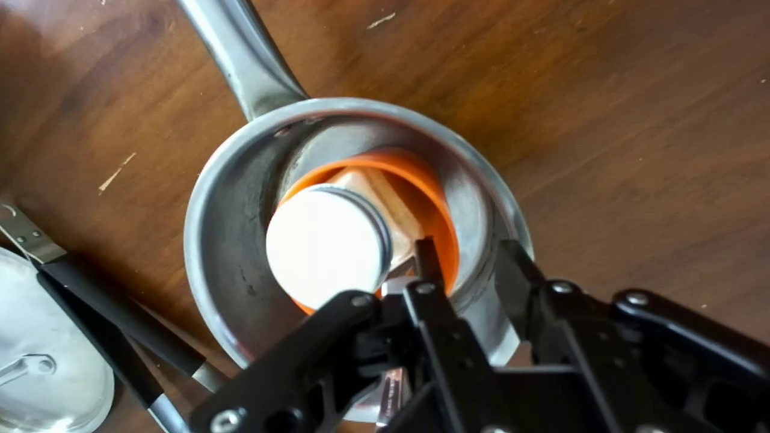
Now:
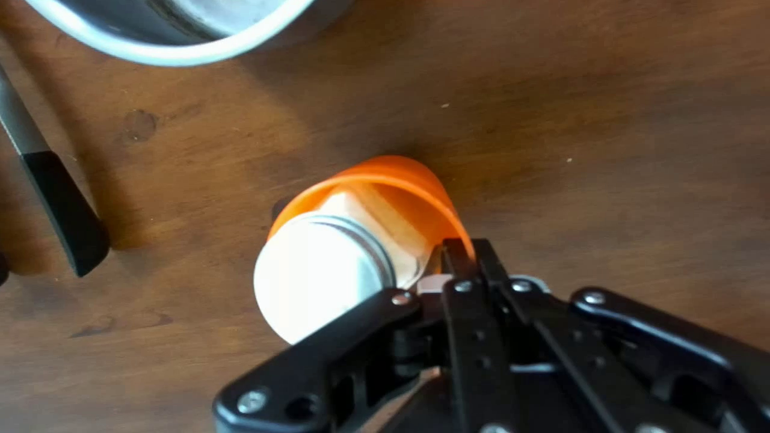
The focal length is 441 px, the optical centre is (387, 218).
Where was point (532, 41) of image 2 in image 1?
[637, 234]
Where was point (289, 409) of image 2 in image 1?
on the gripper
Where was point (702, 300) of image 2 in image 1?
out of view
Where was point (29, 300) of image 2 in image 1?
out of view
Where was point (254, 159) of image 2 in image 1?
hidden
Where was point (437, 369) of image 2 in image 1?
on the gripper
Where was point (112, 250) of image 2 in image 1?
out of view
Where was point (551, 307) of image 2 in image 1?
on the gripper
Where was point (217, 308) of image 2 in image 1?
out of view
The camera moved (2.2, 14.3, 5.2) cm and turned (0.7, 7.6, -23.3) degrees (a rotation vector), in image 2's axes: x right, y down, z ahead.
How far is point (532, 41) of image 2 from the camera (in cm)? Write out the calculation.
In image 1: (637, 234)
Lens distortion: small
Corrected for the turn = (637, 234) rotated by (-0.7, -7.6, 23.3) degrees = (541, 319)
Parallax in y = 319 - 41 = 278 px
Pixels from centre = 319 - 218 = 101 px
Depth = (focal length * move down - pixels from centre * move ahead) / parallax = (441 * 14.3 - 101 * 5.2) / 278 = (6306.3 - 525.2) / 278 = 5781.1 / 278 = 20.8 cm
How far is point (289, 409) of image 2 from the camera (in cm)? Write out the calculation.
In image 1: it moves with the camera, so can't triangulate
Depth by eye: about 8.6 cm
